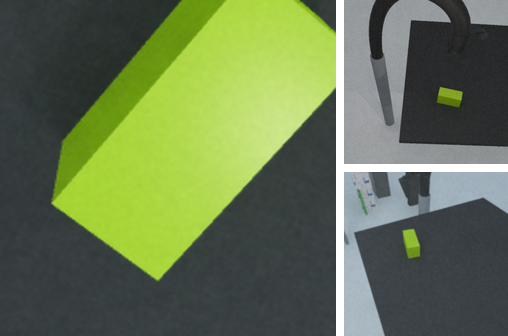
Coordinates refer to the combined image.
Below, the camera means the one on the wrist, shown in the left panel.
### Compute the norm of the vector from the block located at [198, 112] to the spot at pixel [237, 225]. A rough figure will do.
It comes to 11 cm.

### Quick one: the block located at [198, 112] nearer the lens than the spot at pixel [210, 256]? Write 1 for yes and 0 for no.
1

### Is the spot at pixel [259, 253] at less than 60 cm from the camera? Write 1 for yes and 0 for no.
1

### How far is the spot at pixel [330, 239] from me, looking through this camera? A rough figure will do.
Maybe 43 cm.

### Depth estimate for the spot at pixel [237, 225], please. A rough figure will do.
43 cm or so.

